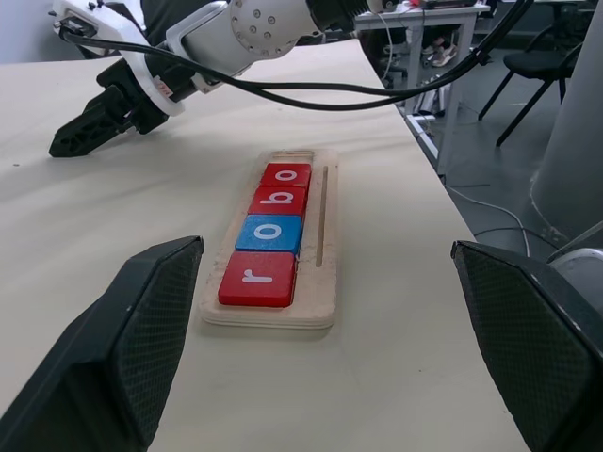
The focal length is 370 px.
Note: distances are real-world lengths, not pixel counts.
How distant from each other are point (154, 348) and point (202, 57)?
279 mm

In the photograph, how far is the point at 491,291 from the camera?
0.08 meters

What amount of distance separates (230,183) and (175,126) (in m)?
0.14

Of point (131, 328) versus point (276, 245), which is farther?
point (276, 245)

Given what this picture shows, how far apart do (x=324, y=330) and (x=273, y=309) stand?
2.4cm

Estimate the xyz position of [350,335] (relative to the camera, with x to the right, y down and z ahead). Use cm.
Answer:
(2.1, 4.5, 15.4)

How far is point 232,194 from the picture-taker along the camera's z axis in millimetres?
255

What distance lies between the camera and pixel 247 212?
0.728ft

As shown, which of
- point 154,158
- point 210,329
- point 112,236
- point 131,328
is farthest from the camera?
point 154,158

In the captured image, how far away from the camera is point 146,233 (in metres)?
0.22

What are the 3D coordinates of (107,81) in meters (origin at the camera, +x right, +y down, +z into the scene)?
(-0.162, -0.124, 0.304)

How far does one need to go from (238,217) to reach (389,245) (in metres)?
0.09

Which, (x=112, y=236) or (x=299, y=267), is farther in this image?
(x=112, y=236)

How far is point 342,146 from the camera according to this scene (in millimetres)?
305

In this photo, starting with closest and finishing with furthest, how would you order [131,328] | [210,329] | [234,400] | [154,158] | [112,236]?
[131,328], [234,400], [210,329], [112,236], [154,158]

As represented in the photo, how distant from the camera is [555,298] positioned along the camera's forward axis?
0.215 ft

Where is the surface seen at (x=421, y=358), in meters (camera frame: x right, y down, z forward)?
(0.047, 0.050, 0.143)

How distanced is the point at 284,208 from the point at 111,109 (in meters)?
0.20

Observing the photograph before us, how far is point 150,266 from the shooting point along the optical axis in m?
0.07

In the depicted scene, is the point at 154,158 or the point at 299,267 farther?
the point at 154,158

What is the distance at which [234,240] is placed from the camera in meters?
0.20

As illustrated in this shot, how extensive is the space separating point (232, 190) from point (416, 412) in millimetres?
184

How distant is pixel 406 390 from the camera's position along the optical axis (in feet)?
0.43
